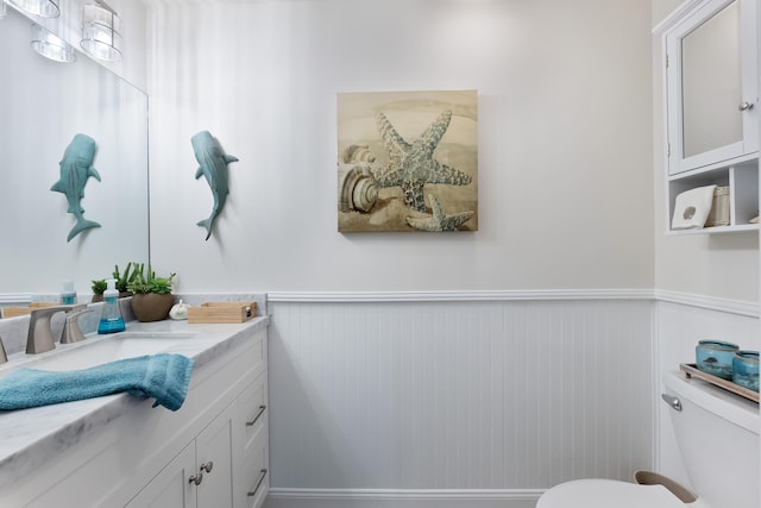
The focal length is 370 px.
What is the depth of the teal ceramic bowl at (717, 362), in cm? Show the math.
Opposite edges: (695, 354), (733, 362)
Real span ≈ 12.2 cm
Apparent span = sqrt((733 - 695)^2 + (362 - 354)^2) = 39 px
Distance = focal length * real span / apparent span = 370 * 12.2 / 39 = 115.7 cm
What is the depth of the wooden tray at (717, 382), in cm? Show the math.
Opposite edges: (679, 367), (758, 395)
Real span ≈ 25.5 cm
Apparent span = sqrt((758 - 679)^2 + (395 - 367)^2) = 84 px
Distance = focal length * real span / apparent span = 370 * 25.5 / 84 = 112.3 cm
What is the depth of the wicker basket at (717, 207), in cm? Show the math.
Opposite edges: (717, 185), (717, 226)
Real span ≈ 13.8 cm
Apparent span = 226 - 185 = 41 px
Distance = focal length * real span / apparent span = 370 * 13.8 / 41 = 124.5 cm
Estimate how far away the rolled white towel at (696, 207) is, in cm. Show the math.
Opposite edges: (671, 228), (716, 185)
Real span ≈ 22.0 cm
Apparent span = sqrt((716 - 671)^2 + (228 - 185)^2) = 62 px
Distance = focal length * real span / apparent span = 370 * 22.0 / 62 = 131.3 cm
